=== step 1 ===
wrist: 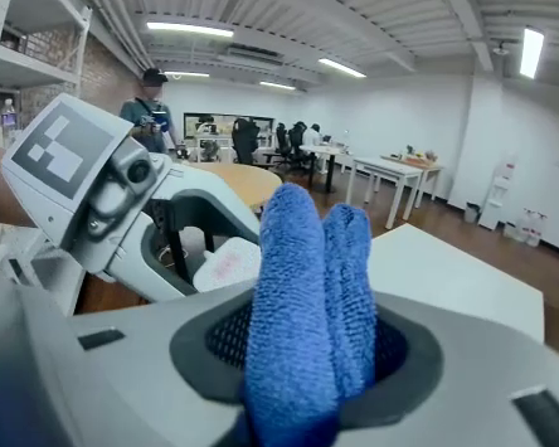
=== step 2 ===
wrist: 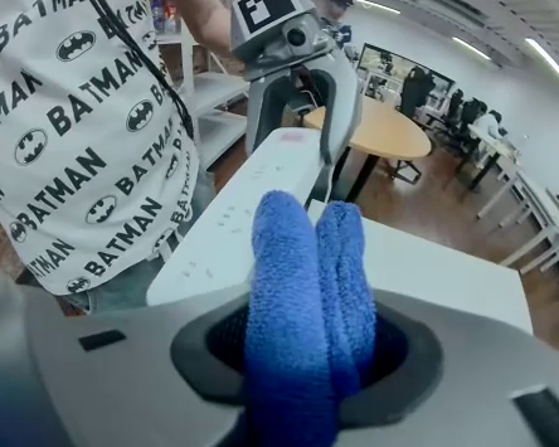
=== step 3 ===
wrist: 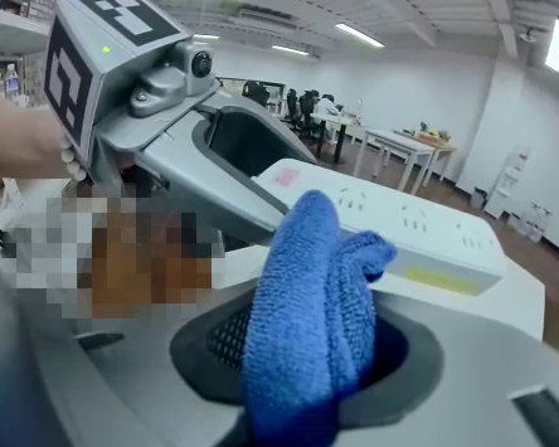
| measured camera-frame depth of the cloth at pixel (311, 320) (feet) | 0.2 |
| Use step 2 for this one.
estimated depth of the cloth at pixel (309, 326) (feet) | 0.2 |
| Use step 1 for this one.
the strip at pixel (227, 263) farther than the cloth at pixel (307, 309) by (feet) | 0.3 |
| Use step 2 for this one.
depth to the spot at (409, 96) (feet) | 4.7 |
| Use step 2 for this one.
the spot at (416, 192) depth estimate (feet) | 6.1 |
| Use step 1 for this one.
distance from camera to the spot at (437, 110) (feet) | 7.8 |
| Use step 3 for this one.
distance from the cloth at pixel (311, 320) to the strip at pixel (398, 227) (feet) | 0.2 |
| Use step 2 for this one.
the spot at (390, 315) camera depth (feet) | 0.2 |
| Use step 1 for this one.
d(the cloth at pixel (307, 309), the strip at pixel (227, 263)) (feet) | 0.3 |
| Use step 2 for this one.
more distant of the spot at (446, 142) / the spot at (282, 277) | spot at (446, 142) |
